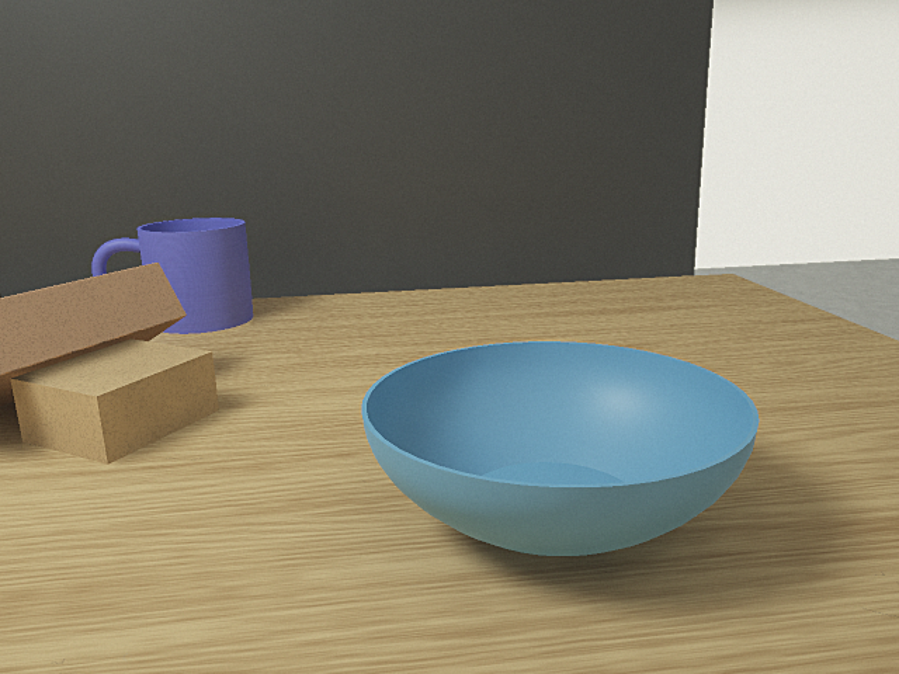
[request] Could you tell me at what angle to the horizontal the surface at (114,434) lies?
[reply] roughly 90 degrees
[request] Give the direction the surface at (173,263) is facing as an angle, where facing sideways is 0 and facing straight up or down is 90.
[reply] roughly 0 degrees
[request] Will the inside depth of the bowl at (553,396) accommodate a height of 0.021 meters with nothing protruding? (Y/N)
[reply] Y
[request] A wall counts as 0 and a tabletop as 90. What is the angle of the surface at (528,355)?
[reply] roughly 11 degrees
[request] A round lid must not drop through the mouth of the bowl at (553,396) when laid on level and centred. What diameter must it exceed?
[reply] roughly 0.140 meters
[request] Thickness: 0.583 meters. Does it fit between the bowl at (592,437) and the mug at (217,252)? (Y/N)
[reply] N
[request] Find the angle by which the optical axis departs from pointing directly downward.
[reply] roughly 74 degrees
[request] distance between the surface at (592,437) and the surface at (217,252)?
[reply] roughly 0.336 meters
